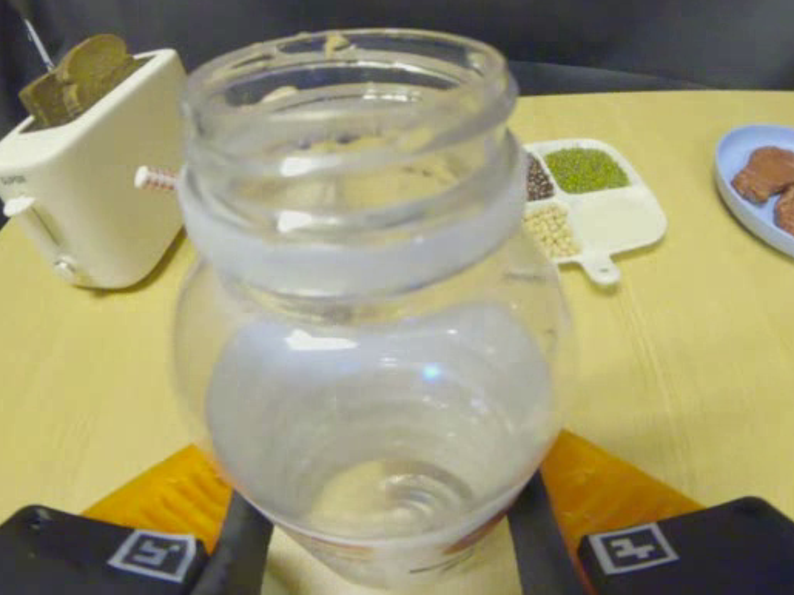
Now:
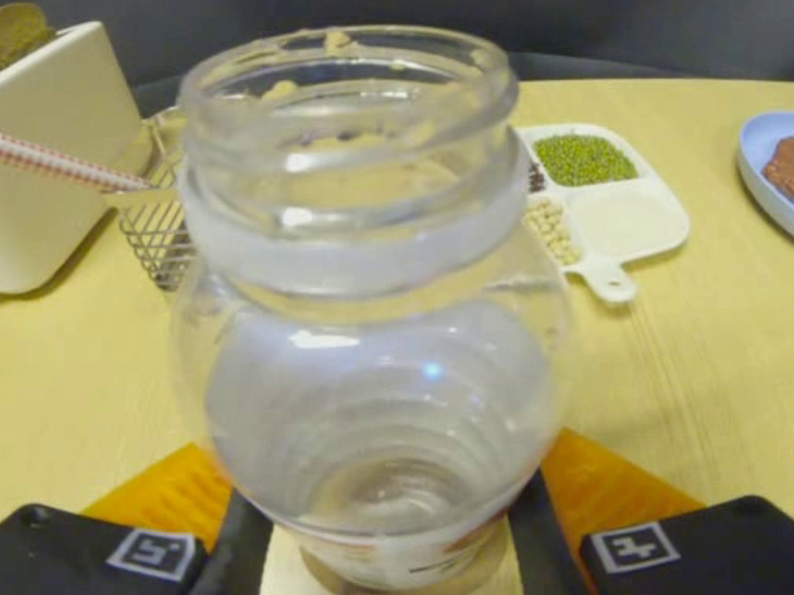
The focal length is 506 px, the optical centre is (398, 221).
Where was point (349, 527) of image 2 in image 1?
moved
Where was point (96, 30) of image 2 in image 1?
[171, 57]
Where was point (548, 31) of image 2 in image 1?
[559, 49]
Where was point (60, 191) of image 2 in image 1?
[155, 200]
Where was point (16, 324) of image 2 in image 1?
[118, 316]
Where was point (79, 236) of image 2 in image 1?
[172, 234]
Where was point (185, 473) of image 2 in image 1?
on the gripper
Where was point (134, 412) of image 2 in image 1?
hidden
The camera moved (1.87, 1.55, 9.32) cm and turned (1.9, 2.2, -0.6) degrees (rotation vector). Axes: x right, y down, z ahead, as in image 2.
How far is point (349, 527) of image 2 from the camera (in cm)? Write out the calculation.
Match in image 1: it moved, so can't triangulate
Estimated depth ≈ 7.5 cm
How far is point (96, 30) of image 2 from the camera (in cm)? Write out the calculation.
Match in image 1: (171, 57)
Lens distortion: too large to triangulate
Estimated depth ≈ 35.5 cm
